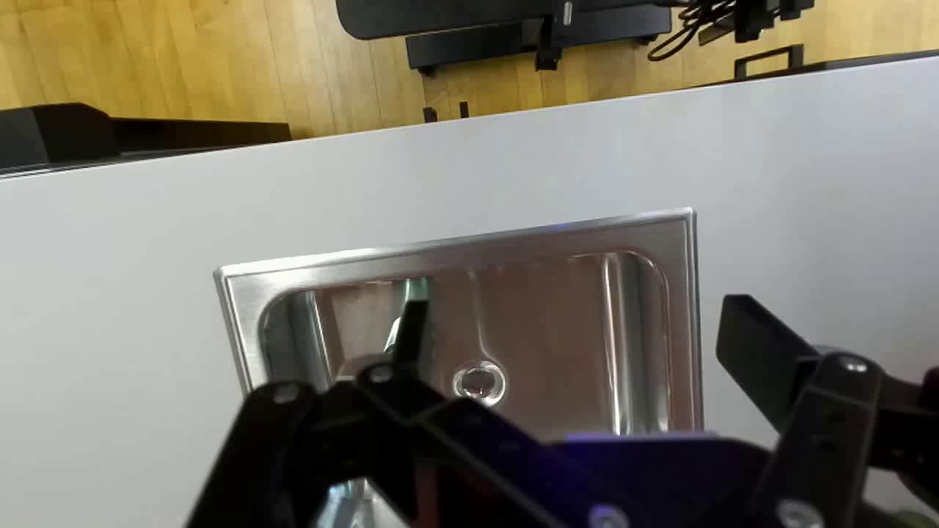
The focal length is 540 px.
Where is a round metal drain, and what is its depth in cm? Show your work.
Position in the image: (480, 383)
Endpoints: (456, 372), (505, 389)
Size in the image = √((505 - 456)² + (389 - 372)²) = 52 px
Actual size ≈ 6.6 cm
Depth = focal length · actual size / size in the image = 540 · 6.6 / 52 = 68.5 cm
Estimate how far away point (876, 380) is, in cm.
11.0
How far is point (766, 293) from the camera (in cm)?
54.9
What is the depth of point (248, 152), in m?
0.49
